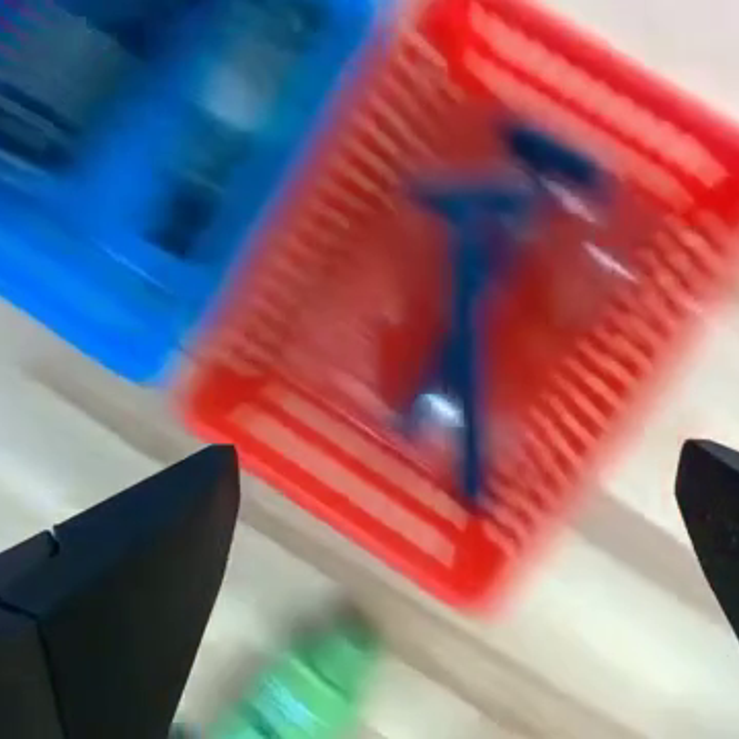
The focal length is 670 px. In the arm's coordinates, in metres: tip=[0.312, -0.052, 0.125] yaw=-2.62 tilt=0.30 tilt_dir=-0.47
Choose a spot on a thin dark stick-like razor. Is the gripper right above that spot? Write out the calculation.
Thin dark stick-like razor: pixel (464, 337)
Spot straight below the gripper: (501, 378)
Offset right in the picture ≈ -0.013 m
Offset up in the picture ≈ 0.014 m
Picture right, in the arm's axes = (cos(yaw), sin(yaw)) = (cos(-2.62), sin(-2.62)) = (-0.867, -0.498)
Picture up, in the arm's axes = (-sin(yaw), cos(yaw)) = (0.498, -0.867)
Move = offset right × picture right + offset up × picture up = -0.013 × (-0.867, -0.498) + 0.014 × (0.498, -0.867) = (0.018, -0.006) m
New position = tip + move = (0.312, -0.052) + (0.018, -0.006) = (0.330, -0.058) m
Distance to move = √(0.018² + (-0.006)²) = 0.019 m
Lined up (within 0.02 m)? 0.019 < 0.02, so yes
